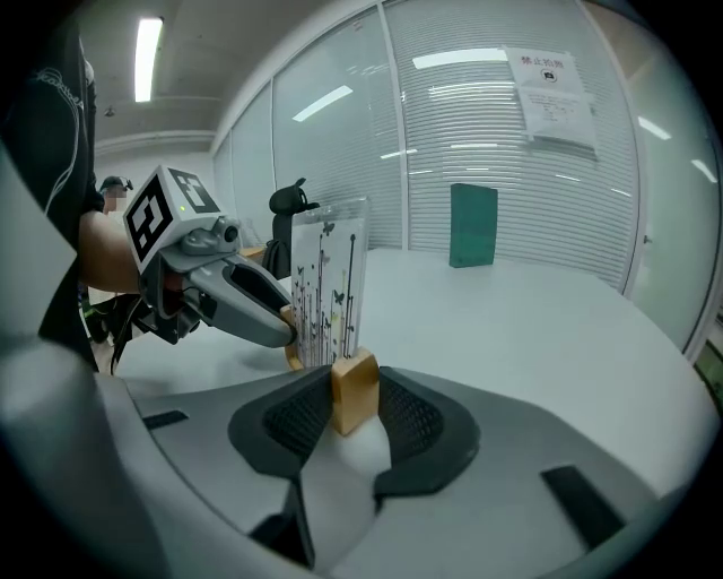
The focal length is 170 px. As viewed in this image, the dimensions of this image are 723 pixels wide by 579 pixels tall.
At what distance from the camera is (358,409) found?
4.21 inches

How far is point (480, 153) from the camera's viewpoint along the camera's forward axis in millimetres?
487

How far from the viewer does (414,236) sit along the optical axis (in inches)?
30.67

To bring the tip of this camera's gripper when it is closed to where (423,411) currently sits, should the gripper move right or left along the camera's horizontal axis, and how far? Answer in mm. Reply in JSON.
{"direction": "right", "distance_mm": 36}

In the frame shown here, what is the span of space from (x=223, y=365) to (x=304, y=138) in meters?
1.36

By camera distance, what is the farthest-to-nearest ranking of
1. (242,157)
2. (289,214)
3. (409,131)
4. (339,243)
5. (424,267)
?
(242,157)
(289,214)
(409,131)
(424,267)
(339,243)

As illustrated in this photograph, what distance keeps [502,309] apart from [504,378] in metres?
0.17

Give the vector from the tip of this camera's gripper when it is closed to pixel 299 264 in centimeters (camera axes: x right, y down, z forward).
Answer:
(-3.7, -6.9, 1.8)

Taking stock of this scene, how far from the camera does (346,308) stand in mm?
100

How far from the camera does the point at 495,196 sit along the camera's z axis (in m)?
0.42

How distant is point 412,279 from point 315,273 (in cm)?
36.3

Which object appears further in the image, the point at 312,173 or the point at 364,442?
the point at 312,173

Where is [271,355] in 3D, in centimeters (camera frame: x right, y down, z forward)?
(-11.8, 9.5, 20.8)

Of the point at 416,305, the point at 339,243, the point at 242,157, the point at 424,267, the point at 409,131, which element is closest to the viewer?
the point at 339,243

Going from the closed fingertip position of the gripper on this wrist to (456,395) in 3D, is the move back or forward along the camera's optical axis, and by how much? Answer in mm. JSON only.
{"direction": "back", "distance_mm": 45}

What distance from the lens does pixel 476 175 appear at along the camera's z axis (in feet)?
1.75

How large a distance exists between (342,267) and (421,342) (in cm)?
17.6

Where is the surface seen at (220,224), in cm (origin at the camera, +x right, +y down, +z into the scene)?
(-13.5, -6.0, 13.5)

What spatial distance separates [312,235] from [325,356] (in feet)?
0.28

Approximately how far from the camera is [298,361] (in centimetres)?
14.7

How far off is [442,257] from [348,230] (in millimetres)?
634

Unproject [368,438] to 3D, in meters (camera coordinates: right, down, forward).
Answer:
(0.008, 0.120, 0.107)

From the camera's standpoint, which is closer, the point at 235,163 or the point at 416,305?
the point at 416,305

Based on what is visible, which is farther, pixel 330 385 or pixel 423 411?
pixel 330 385

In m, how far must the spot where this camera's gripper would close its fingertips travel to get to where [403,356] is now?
0.12

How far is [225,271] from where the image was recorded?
13.1 cm

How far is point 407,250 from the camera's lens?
0.79 metres
